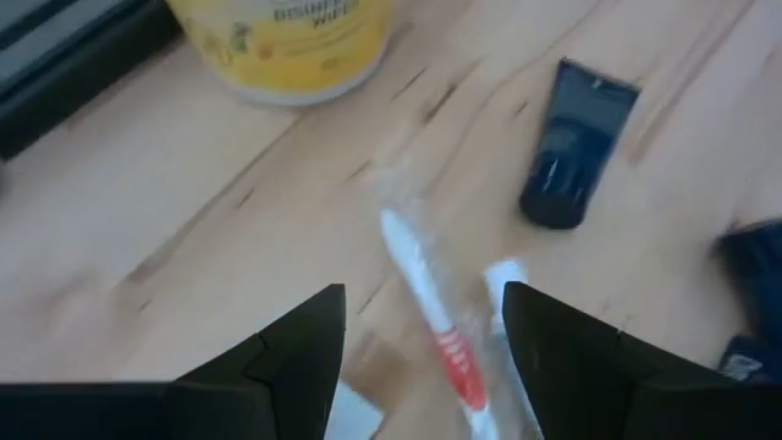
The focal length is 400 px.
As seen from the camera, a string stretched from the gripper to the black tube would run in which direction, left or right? Right.
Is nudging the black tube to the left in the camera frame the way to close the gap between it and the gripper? Yes.
